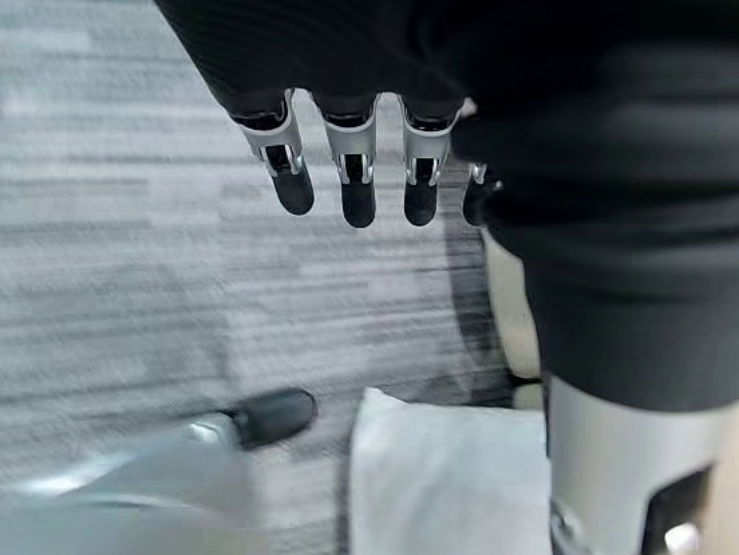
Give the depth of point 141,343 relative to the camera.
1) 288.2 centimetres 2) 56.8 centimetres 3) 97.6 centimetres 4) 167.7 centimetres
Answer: 2
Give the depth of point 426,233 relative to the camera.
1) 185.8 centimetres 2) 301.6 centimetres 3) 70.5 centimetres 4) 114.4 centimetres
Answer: 3
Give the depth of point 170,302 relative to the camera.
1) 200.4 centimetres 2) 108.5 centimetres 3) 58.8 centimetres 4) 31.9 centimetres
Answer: 3
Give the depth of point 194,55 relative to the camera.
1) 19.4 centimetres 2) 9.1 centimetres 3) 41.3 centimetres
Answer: 2
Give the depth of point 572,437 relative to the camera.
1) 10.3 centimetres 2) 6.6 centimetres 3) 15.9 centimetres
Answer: 2
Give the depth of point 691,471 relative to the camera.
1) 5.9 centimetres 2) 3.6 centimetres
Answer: 1
